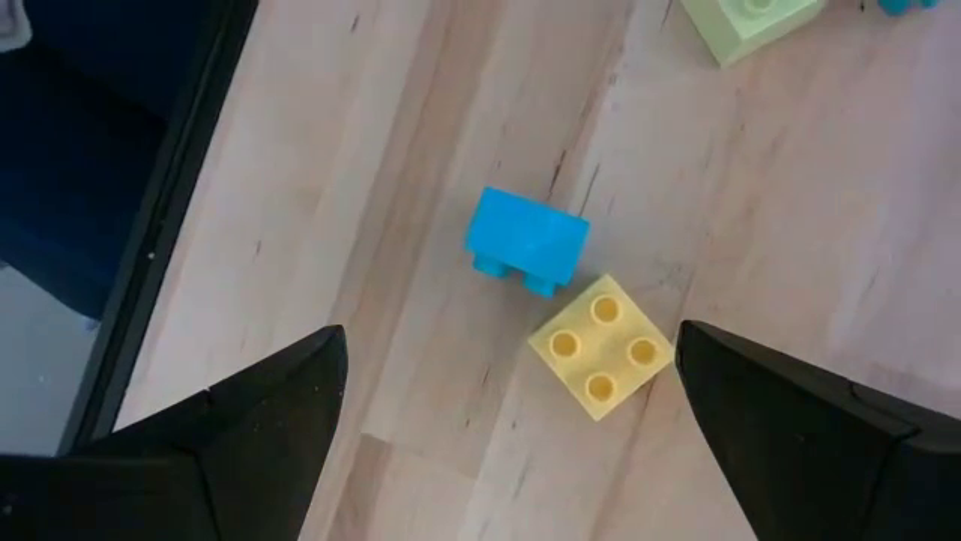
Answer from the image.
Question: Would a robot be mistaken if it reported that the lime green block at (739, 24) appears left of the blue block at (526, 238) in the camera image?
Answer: yes

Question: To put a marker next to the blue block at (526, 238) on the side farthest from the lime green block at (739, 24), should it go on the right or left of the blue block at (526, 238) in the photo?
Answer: left

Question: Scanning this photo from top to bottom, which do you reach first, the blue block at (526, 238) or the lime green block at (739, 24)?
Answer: the lime green block

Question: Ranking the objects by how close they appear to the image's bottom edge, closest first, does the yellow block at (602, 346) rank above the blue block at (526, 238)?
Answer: yes

